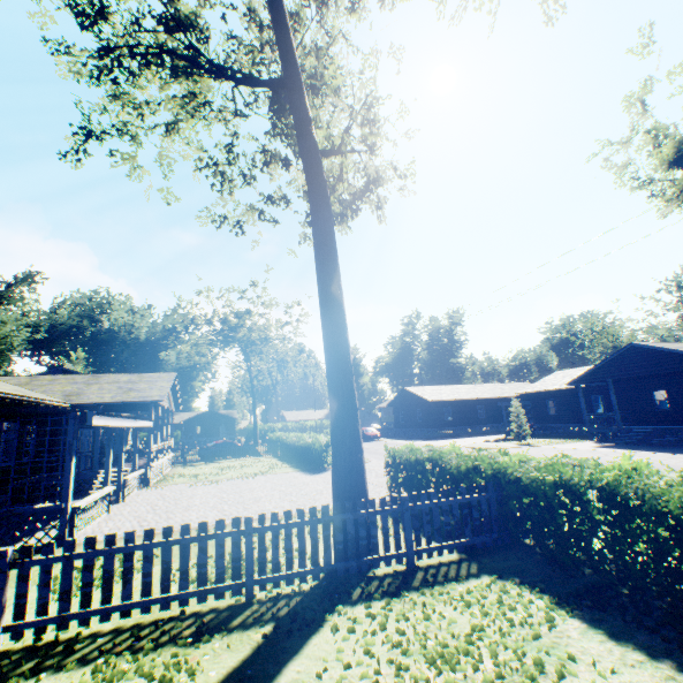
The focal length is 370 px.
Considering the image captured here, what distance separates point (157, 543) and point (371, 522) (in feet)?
12.3

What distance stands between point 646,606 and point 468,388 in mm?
48779

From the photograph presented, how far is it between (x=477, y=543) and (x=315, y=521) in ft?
11.5

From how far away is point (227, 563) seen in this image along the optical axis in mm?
7798

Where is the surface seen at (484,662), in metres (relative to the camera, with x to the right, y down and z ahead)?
(1.63, 3.69, 4.29)

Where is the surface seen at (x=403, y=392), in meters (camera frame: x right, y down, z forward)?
(8.74, 7.23, 52.50)

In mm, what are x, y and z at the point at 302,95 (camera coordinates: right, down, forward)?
(-914, -5677, 8443)

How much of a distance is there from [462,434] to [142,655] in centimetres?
4645

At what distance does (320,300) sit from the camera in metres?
8.28

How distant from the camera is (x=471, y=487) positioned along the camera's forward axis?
792 centimetres

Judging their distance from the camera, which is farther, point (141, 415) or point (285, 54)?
point (141, 415)

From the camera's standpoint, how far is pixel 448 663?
13.8 ft

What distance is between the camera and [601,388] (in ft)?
109

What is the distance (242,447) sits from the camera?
32.3m

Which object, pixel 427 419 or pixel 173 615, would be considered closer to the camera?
pixel 173 615

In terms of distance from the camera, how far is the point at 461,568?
6915 mm

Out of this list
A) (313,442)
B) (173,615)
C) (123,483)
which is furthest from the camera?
(313,442)

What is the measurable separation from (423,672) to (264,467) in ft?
74.3

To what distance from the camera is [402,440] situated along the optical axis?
4224 centimetres

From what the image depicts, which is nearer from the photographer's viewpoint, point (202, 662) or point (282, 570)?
point (202, 662)

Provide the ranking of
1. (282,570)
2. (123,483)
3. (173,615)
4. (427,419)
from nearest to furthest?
(173,615)
(282,570)
(123,483)
(427,419)

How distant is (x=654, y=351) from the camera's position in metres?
24.8

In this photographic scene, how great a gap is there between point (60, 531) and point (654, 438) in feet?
99.6
